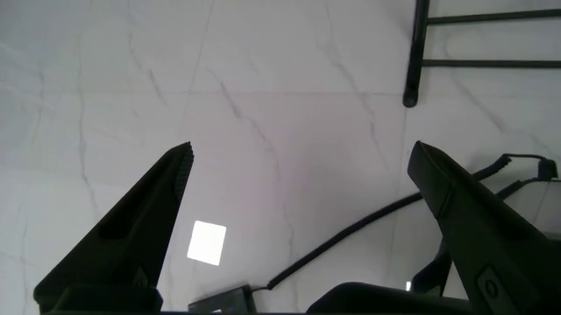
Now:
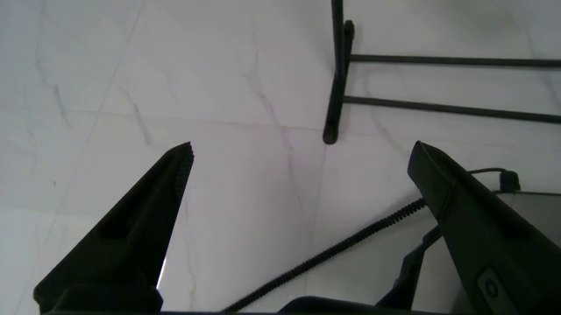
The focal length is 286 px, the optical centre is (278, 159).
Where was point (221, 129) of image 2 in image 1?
[303, 99]
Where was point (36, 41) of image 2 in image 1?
[126, 32]
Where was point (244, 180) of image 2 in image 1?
[330, 144]
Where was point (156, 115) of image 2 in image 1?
[241, 90]
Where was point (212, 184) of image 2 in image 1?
[300, 148]
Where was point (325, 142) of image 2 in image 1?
[405, 105]
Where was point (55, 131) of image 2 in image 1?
[155, 110]
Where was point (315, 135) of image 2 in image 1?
[395, 99]
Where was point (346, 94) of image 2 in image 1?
[425, 57]
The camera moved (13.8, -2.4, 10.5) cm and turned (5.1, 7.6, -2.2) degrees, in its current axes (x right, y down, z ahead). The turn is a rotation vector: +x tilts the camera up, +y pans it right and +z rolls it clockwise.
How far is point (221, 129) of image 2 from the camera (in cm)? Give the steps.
In image 1: (303, 99)
Lens distortion: small
With the camera's turn undone = (303, 99) rotated by (-5.1, -7.6, 2.2) degrees = (267, 126)
Disparity in x = 267 − 221 = 46 px
Pixels from centre = 267 − 278 = -11 px
Depth = (focal length × move right − pixels from centre × move ahead) / disparity = (286 × 13.8 − (-11) × 10.5) / 46 = (3946.8 − (-115.5)) / 46 = 4062.3 / 46 = 88.3 cm
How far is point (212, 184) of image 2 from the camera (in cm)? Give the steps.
In image 1: (300, 148)
Lens distortion: small
With the camera's turn undone = (300, 148) rotated by (-5.1, -7.6, 2.2) degrees = (262, 174)
Disparity in x = 262 − 212 = 50 px
Pixels from centre = 262 − 278 = -16 px
Depth = (focal length × move right − pixels from centre × move ahead) / disparity = (286 × 13.8 − (-16) × 10.5) / 50 = (3946.8 − (-168)) / 50 = 4114.8 / 50 = 82.3 cm
